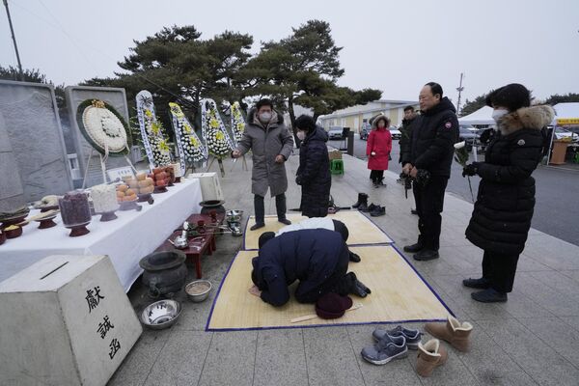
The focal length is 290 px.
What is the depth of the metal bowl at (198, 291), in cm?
271.6
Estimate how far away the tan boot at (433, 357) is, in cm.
181.9
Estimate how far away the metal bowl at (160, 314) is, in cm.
239.7
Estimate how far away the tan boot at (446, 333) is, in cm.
203.0
